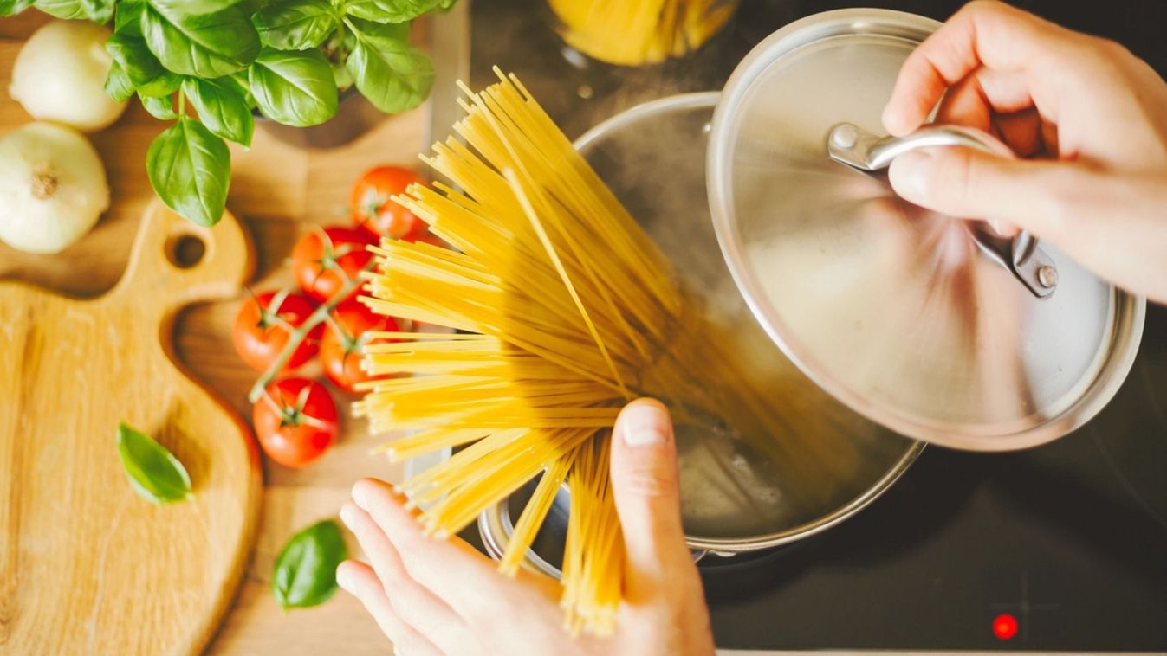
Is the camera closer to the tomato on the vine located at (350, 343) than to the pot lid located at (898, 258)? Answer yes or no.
no
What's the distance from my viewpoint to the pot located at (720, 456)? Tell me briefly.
Looks like 47.1 cm.
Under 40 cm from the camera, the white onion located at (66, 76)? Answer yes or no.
no
